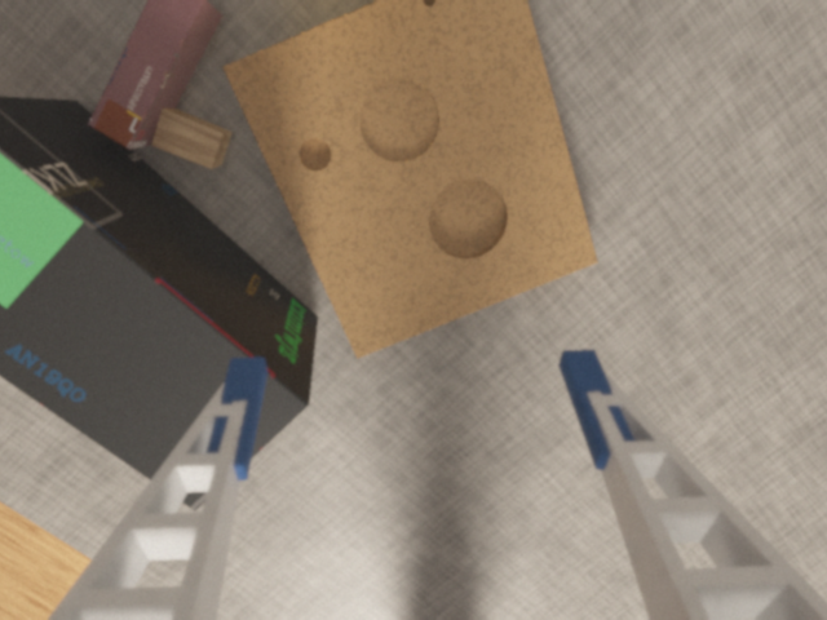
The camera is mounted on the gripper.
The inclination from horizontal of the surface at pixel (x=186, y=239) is 90°.
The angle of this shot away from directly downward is 21°.
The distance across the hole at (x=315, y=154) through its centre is 17mm.
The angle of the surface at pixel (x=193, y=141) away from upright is 90°.
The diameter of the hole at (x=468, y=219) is 46mm.
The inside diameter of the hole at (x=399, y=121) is 43mm.
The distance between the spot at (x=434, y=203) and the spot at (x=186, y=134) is 138mm.
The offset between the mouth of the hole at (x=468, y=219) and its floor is 8mm.
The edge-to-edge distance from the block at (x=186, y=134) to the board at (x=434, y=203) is 12mm.
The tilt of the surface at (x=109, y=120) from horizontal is 0°.
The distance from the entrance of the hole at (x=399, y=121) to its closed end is 3mm.
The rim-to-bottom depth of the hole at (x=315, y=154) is 7mm.
